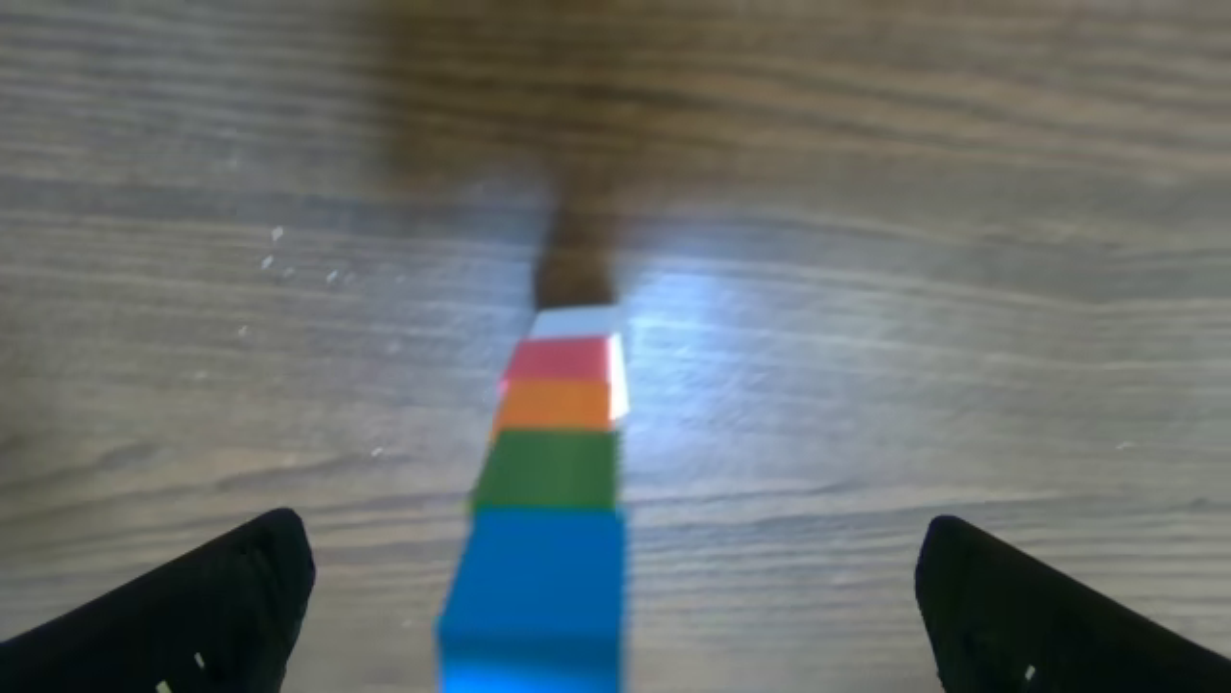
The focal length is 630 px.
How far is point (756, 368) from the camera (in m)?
0.210
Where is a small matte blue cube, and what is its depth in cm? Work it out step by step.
Location: (531, 618)
Endpoints: (447, 600), (622, 600)
Span in pixels = 622 - 447 = 175 px
Actual span: about 2.8 cm
Distance from the camera = focal length * actual span / span in pixels = 630 * 2.8 / 175 = 10.1 cm
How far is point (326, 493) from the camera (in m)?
0.235
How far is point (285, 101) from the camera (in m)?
0.181
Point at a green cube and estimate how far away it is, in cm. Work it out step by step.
Location: (549, 470)
Endpoints: (483, 469), (616, 469)
Span in pixels = 616 - 483 = 133 px
Actual span: about 2.7 cm
Distance from the camera = focal length * actual span / span in pixels = 630 * 2.7 / 133 = 12.8 cm
